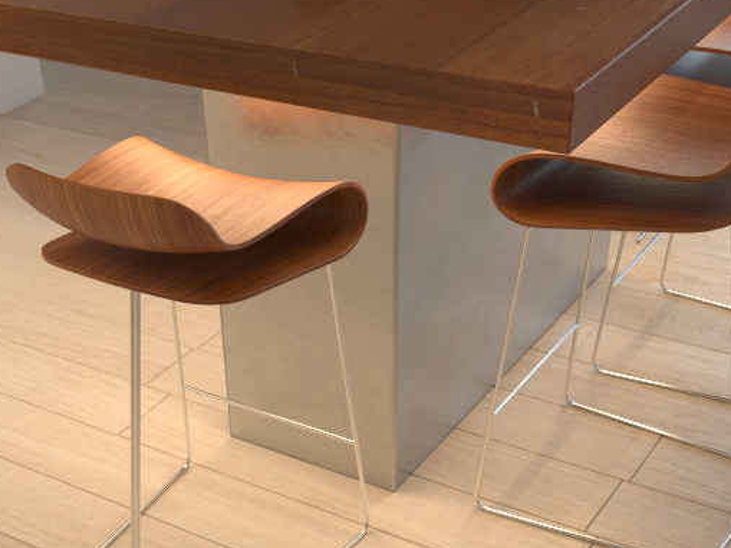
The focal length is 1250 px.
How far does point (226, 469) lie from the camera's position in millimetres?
2362

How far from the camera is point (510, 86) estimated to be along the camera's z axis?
58.1 inches

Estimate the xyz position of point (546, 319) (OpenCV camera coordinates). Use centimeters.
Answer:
(39, 10, 279)

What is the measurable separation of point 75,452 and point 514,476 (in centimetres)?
85

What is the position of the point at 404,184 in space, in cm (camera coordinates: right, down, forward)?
(6, -14, 204)

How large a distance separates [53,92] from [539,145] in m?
3.09

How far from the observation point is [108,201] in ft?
5.31

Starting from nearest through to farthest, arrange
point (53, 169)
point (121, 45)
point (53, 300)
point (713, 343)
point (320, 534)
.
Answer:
1. point (121, 45)
2. point (320, 534)
3. point (713, 343)
4. point (53, 300)
5. point (53, 169)

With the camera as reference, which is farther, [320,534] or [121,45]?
[320,534]

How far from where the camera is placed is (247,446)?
2429 millimetres

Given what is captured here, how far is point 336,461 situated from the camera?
234cm

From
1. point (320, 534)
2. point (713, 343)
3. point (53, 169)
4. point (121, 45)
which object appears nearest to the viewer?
point (121, 45)

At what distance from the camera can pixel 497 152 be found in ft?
7.66

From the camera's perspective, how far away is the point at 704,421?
2496 millimetres

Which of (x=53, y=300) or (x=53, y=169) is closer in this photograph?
(x=53, y=300)

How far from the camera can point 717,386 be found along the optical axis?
261 cm

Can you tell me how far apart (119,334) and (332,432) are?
73cm

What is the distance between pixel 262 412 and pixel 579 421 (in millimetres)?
680

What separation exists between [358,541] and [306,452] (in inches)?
10.2

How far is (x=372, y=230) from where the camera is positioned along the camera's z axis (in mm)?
2077

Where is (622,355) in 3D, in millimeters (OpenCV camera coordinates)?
(542, 177, 2720)

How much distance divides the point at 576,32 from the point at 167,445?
1210 millimetres

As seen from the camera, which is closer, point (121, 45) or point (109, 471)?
point (121, 45)
